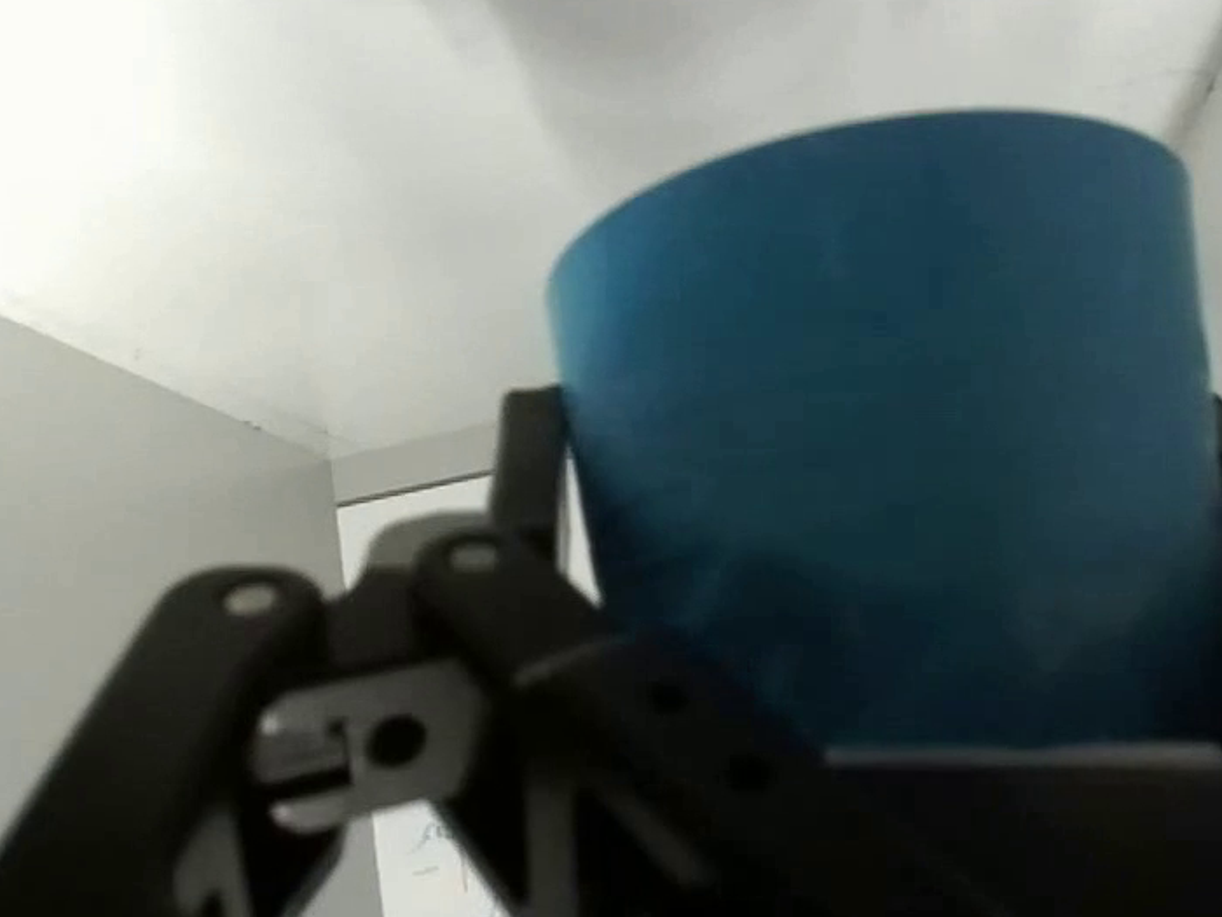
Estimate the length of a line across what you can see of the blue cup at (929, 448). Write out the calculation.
Actual span: about 6.6 cm
Edges: (579, 480), (1215, 422)
Apparent span = sqrt((1215 - 579)^2 + (480 - 422)^2) = 639 px
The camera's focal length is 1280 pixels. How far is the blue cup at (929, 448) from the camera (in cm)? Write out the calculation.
Distance = focal length * actual span / apparent span = 1280 * 6.6 / 639 = 13.2 cm
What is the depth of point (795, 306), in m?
0.12
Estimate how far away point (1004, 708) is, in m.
0.12
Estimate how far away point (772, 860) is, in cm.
7.6
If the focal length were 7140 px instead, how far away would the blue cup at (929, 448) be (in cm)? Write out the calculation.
Distance = focal length * actual span / apparent span = 7140 * 6.6 / 639 = 73.7 cm
